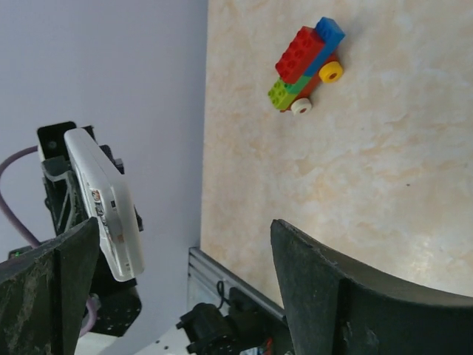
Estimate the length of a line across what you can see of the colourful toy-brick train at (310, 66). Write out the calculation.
True size ≈ 12.9 cm
Endpoints: (281, 110), (338, 27)
Size in pixels = √((338 - 281)² + (110 - 27)²) = 101 px
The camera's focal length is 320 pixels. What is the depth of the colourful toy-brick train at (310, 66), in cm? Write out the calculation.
Depth = focal length × true size / size in pixels = 320 × 12.9 / 101 = 40.9 cm
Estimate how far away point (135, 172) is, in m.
0.762
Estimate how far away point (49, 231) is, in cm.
69.5
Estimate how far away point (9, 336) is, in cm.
7.3
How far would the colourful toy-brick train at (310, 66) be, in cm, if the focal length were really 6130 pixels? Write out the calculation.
Depth = focal length × true size / size in pixels = 6130 × 12.9 / 101 = 782.9 cm
